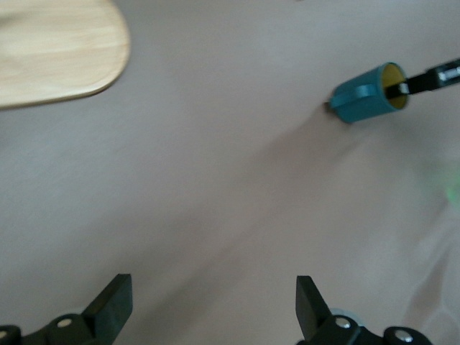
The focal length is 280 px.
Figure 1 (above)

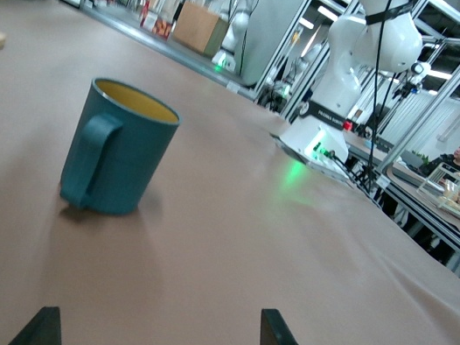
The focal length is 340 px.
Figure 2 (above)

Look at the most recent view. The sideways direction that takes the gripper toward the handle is left.
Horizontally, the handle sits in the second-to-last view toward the right.
